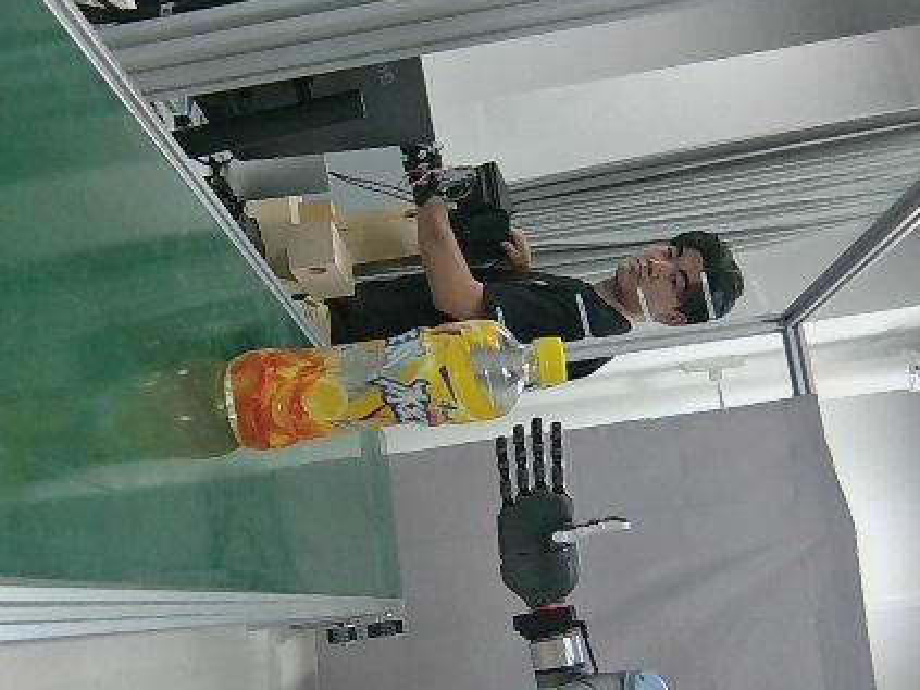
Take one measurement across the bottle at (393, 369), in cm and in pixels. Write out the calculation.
Actual size ≈ 5.7 cm
Endpoints: (389, 337), (400, 424)
Size in the image = √((400 - 389)² + (424 - 337)²) = 88 px
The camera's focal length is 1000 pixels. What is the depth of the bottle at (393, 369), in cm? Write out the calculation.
Distance from the camera = focal length · actual size / size in the image = 1000 · 5.7 / 88 = 64.8 cm
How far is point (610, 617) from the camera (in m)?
1.718
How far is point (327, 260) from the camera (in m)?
2.008
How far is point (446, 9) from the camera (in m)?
0.694
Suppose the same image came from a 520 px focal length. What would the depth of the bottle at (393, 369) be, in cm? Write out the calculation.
Distance from the camera = focal length · actual size / size in the image = 520 · 5.7 / 88 = 33.7 cm
